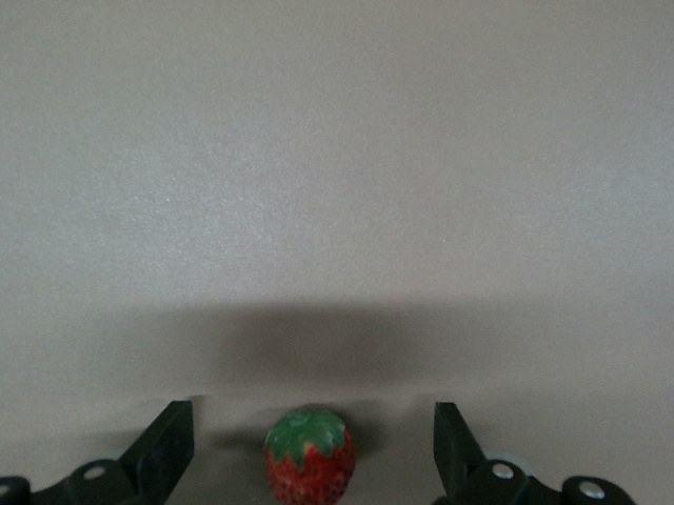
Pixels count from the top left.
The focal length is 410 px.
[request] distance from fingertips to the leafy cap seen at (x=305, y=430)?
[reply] About 22 millimetres straight-line.
